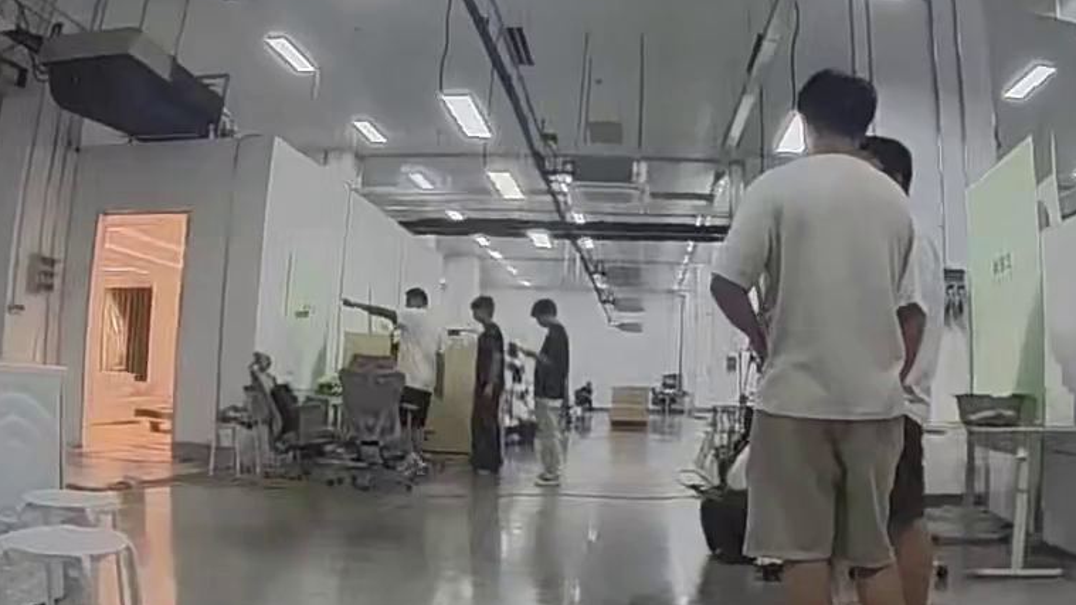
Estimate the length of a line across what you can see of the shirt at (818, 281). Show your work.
Actual size ≈ 69.4 cm
Endpoints: (818, 153), (818, 418)
Size in pixels = 418 − 153 = 265 px
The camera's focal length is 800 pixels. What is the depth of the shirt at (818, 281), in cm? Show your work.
Depth = focal length × actual size / size in pixels = 800 × 69.4 / 265 = 209.5 cm
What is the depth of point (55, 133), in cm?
587.1
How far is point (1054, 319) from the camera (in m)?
4.010
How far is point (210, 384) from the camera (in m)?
6.139
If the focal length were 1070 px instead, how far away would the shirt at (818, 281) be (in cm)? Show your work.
Depth = focal length × actual size / size in pixels = 1070 × 69.4 / 265 = 280.2 cm
